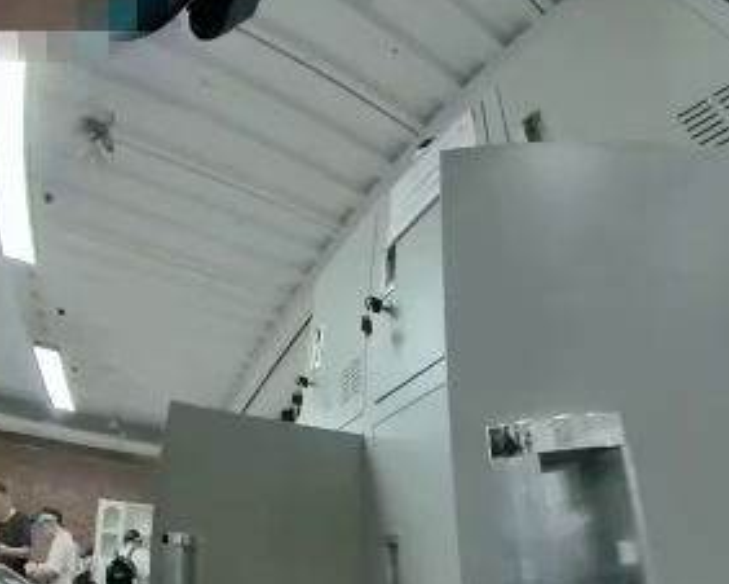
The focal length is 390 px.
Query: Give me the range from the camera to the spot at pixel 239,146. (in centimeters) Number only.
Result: 201.8
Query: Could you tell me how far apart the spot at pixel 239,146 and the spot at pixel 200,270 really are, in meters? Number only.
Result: 0.984
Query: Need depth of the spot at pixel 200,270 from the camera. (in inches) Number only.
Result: 106.8
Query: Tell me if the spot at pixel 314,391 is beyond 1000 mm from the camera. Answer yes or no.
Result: no
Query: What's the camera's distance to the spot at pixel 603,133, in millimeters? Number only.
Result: 346
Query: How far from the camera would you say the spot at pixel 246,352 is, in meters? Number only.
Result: 3.499
